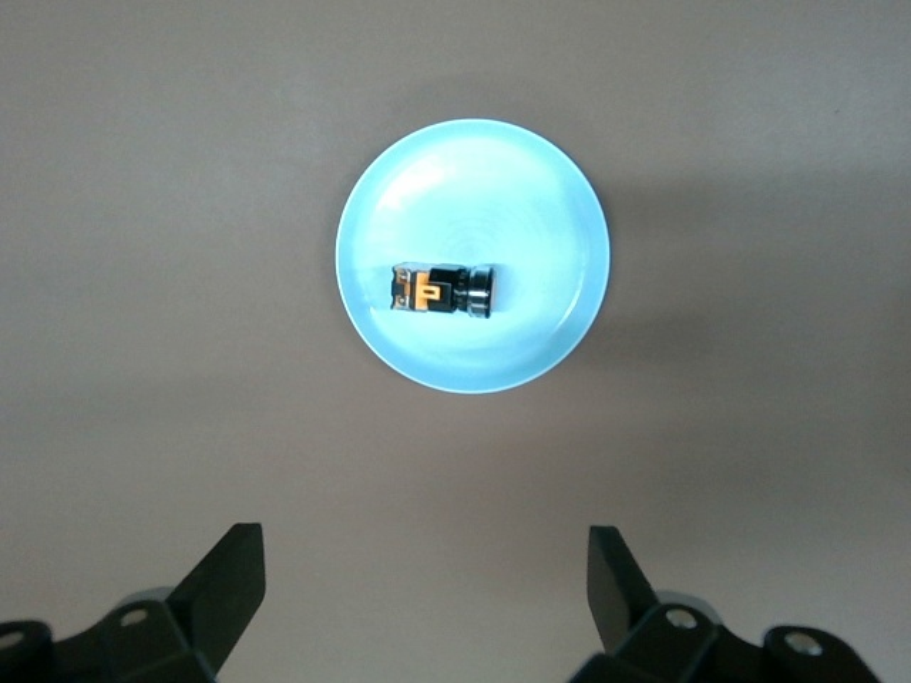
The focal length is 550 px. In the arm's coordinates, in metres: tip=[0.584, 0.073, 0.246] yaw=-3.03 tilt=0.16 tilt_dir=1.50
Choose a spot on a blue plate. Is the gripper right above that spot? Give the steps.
Blue plate: at (470, 192)
Spot straight below the gripper: (455, 350)
Gap right in the image ≈ 0.011 m
Gap up in the image ≈ 0.111 m
Image right, in the arm's axes = (cos(yaw), sin(yaw)) = (cos(-3.03), sin(-3.03)) = (-0.994, -0.111)
Image up, in the arm's axes = (-sin(yaw), cos(yaw)) = (0.111, -0.994)
Move = gap right × image right + gap up × image up = 0.011 × (-0.994, -0.111) + 0.111 × (0.111, -0.994) = (0.001, -0.112) m
New position = tip + move = (0.584, 0.073) + (0.001, -0.112) = (0.585, -0.039) m
Distance to move = √(0.001² + (-0.112)²) = 0.112 m
Lined up (within 0.02 m)? 0.112 ≥ 0.02, so no
